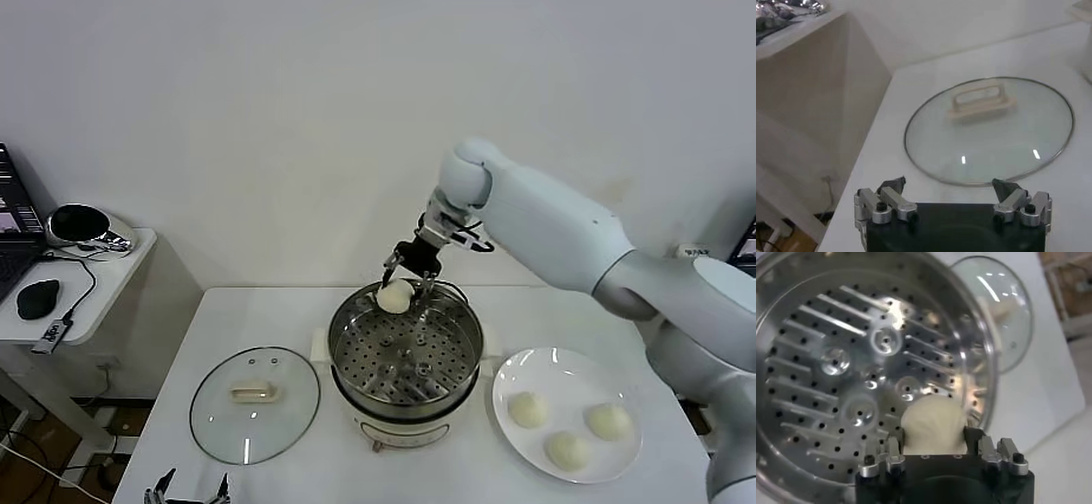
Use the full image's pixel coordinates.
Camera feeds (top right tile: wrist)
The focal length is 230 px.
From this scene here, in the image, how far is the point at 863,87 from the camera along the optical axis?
77.7cm

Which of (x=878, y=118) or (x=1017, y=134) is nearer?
(x=1017, y=134)

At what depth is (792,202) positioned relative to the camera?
40.72 inches

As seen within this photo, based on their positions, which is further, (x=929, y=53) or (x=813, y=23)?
(x=929, y=53)

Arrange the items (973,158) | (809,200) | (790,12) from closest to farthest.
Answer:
1. (973,158)
2. (790,12)
3. (809,200)

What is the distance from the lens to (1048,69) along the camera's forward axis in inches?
17.51

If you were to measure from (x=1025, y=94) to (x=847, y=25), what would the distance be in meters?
0.531

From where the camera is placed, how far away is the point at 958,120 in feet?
1.321

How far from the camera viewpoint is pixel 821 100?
32.44 inches

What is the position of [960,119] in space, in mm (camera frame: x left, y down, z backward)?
(-67, -12, -402)

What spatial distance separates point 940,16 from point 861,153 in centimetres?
43.2

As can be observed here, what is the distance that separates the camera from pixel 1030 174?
0.897 ft

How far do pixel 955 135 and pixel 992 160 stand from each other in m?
0.084

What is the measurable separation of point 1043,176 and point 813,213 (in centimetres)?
133.2

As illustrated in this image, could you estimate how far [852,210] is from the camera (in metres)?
0.321

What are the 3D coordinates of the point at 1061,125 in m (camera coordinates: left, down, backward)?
(-0.202, -0.001, -0.314)

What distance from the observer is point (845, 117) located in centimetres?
85.7
